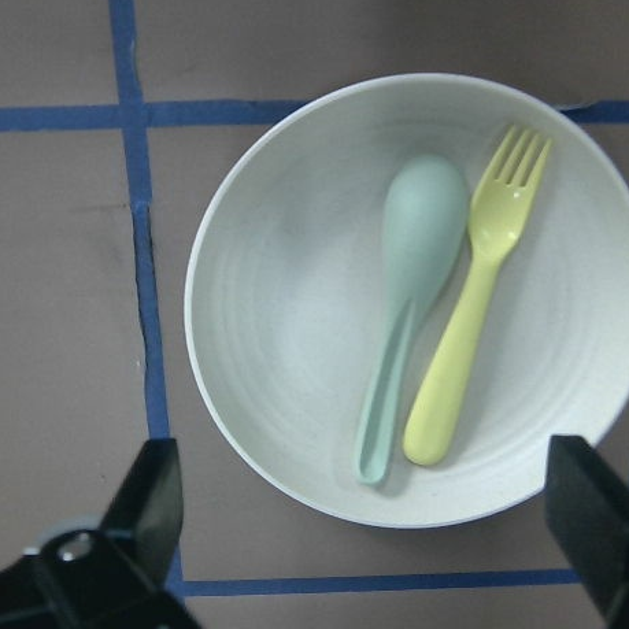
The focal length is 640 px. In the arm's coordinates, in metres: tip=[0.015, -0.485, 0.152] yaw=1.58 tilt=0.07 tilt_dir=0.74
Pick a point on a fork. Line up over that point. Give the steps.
Fork: at (470, 315)
Spot straight below the gripper: (333, 303)
Error right in the image ~ 0.060 m
Error up in the image ~ -0.005 m
Image right, in the arm's axes = (cos(yaw), sin(yaw)) = (cos(1.58), sin(1.58)) = (-0.009, 1.000)
Image up, in the arm's axes = (-sin(yaw), cos(yaw)) = (-1.000, -0.009)
Move = error right * image right + error up * image up = 0.060 * (-0.009, 1.000) + (-0.005) * (-1.000, -0.009) = (0.004, 0.060) m
New position = tip + move = (0.015, -0.485) + (0.004, 0.060) = (0.019, -0.425) m
Length of the move = sqrt(0.004**2 + 0.060**2) = 0.060 m
Lined up to begin with (within 0.02 m)? 0.060 >= 0.02, so no
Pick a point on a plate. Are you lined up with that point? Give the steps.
Plate: at (280, 315)
Spot straight below the gripper: (333, 303)
Error right in the image ~ -0.025 m
Error up in the image ~ -0.004 m
Image right, in the arm's axes = (cos(yaw), sin(yaw)) = (cos(1.58), sin(1.58)) = (-0.009, 1.000)
Image up, in the arm's axes = (-sin(yaw), cos(yaw)) = (-1.000, -0.009)
Move = error right * image right + error up * image up = -0.025 * (-0.009, 1.000) + (-0.004) * (-1.000, -0.009) = (0.004, -0.025) m
New position = tip + move = (0.015, -0.485) + (0.004, -0.025) = (0.019, -0.510) m
Length of the move = sqrt(0.004**2 + (-0.025)**2) = 0.025 m
Lined up (within 0.02 m)? 0.025 >= 0.02, so no
